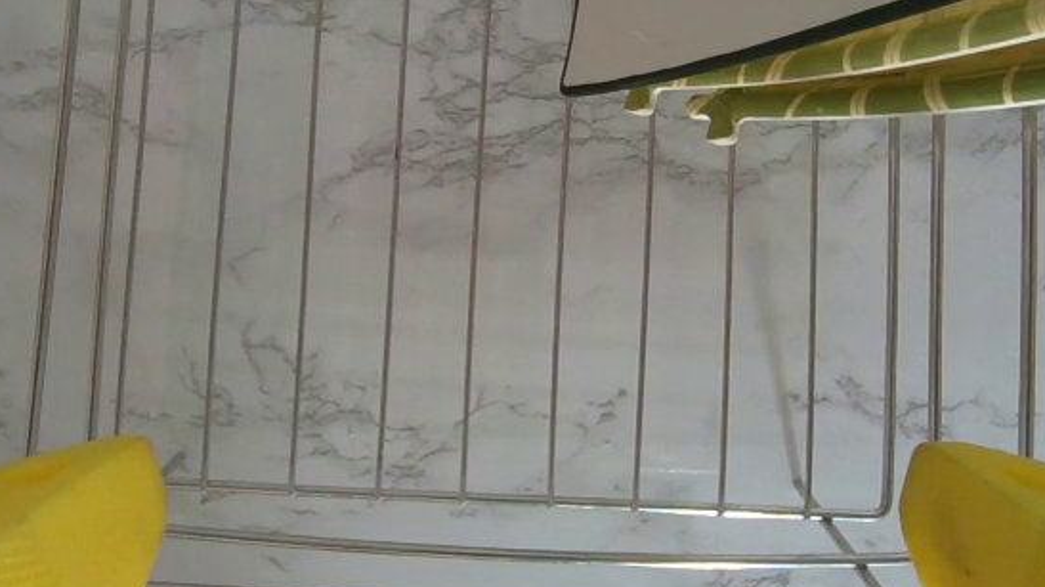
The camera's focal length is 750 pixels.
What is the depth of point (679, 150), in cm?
29.4
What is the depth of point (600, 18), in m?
0.250
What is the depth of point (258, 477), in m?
0.283
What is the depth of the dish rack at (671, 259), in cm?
29.4
